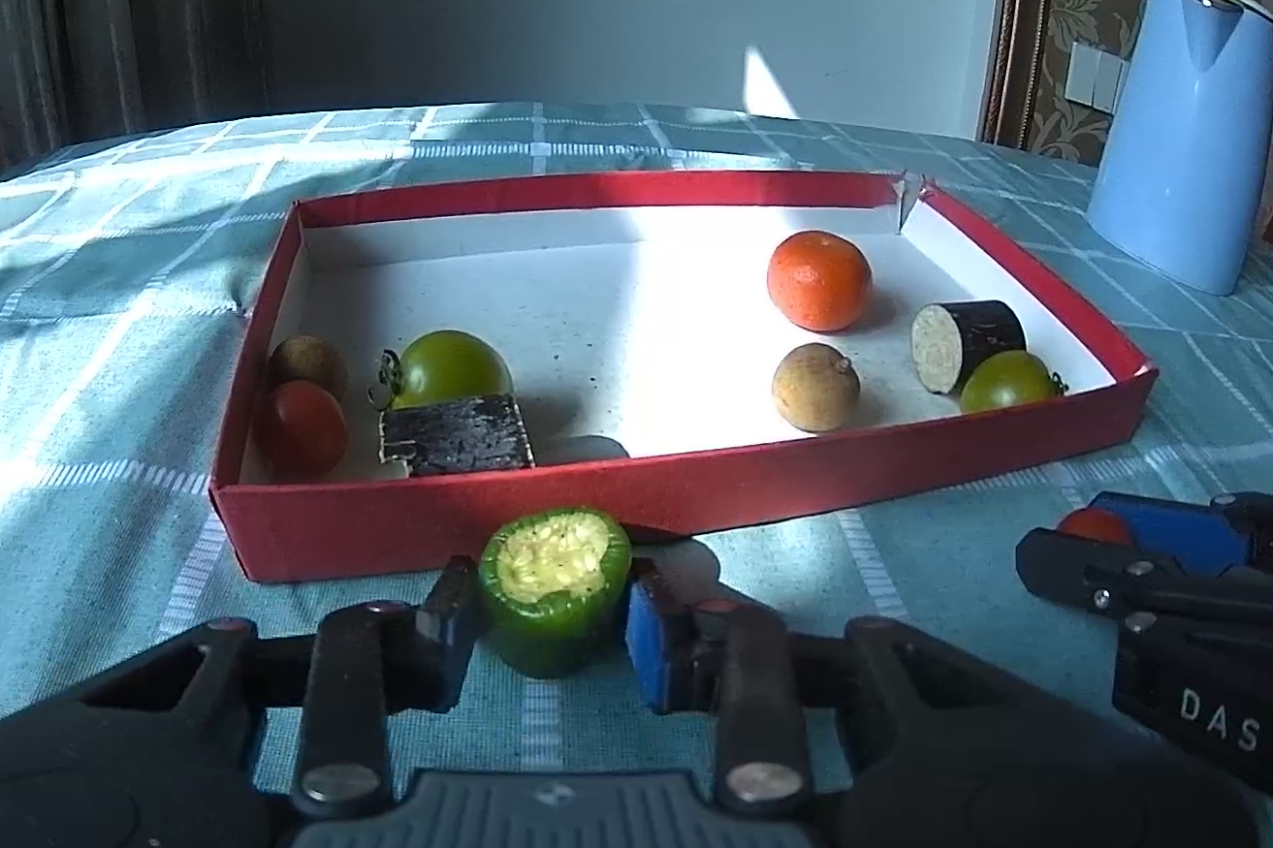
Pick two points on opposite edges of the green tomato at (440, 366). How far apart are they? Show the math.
Actual span ≈ 3.1 cm
Endpoints: (393, 374), (500, 357)
Span in pixels = √((500 - 393)² + (374 - 357)²) = 108 px
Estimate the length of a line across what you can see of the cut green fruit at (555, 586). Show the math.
Actual span ≈ 3.7 cm
Endpoints: (555, 510), (555, 677)
Span in pixels = 677 - 510 = 167 px
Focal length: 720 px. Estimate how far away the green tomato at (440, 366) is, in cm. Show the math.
Distance from the camera = focal length · actual span / span in pixels = 720 · 3.1 / 108 = 20.7 cm
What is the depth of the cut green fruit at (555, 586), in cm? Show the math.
Distance from the camera = focal length · actual span / span in pixels = 720 · 3.7 / 167 = 16.0 cm
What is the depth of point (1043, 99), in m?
0.812
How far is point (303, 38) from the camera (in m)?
1.133
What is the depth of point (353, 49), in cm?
113.1
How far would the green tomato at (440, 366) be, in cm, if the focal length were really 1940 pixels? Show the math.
Distance from the camera = focal length · actual span / span in pixels = 1940 · 3.1 / 108 = 55.7 cm
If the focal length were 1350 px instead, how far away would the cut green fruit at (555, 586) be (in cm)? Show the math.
Distance from the camera = focal length · actual span / span in pixels = 1350 · 3.7 / 167 = 29.9 cm
